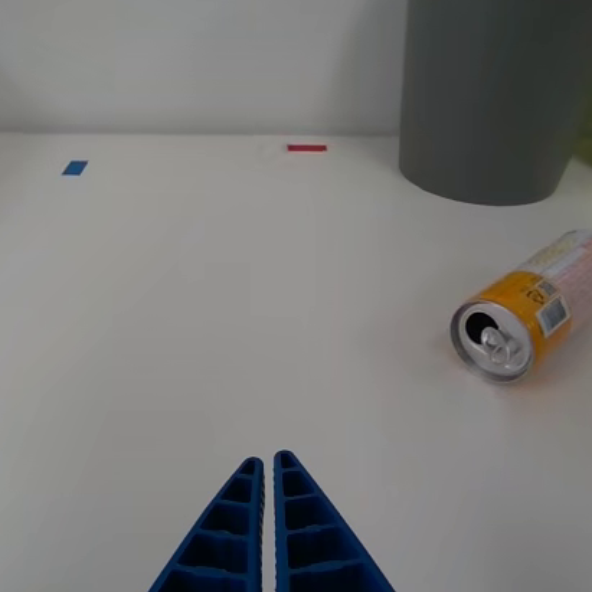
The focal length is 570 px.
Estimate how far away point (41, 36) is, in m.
0.61
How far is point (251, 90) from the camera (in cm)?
64.0
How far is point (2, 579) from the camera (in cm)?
23.5
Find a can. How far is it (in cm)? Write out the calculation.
Location: (527, 308)
Edge pixels: (518, 268), (566, 338)
Size in the image = √((566 − 518)² + (338 − 268)²) = 85 px
Real size ≈ 4.9 cm
Distance = focal length × real size / size in the image = 570 × 4.9 / 85 = 32.9 cm
